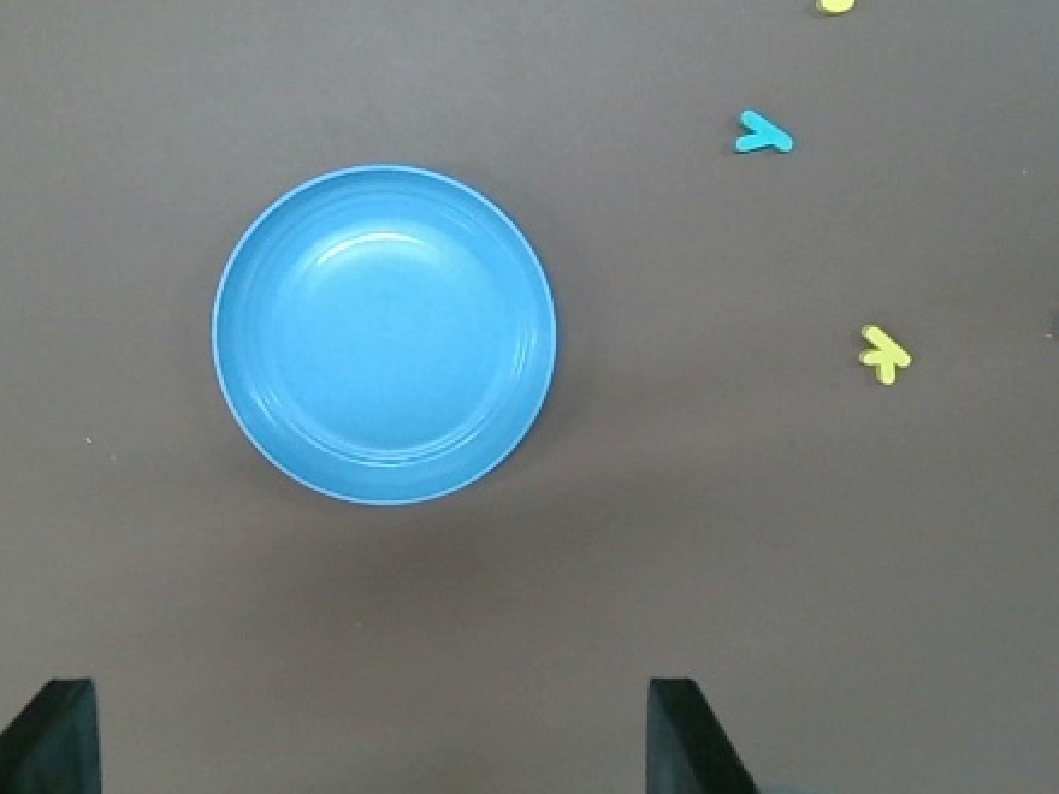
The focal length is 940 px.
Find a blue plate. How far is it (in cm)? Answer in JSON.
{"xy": [386, 306], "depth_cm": 55.0}
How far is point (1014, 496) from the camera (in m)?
0.571
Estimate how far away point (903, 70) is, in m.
0.536
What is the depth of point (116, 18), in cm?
53.5
